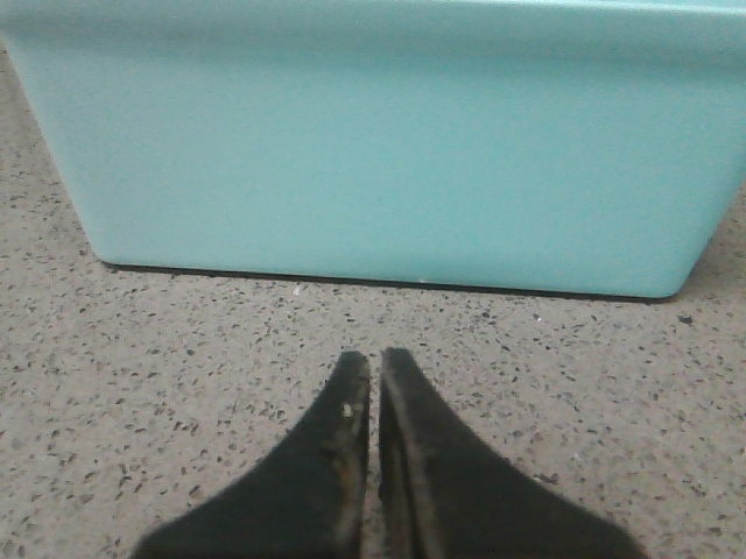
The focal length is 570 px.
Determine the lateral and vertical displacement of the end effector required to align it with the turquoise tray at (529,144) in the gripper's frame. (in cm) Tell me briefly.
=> I'd say 5 cm right and 4 cm up.
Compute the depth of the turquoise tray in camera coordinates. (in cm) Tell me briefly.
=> Approximately 17 cm.
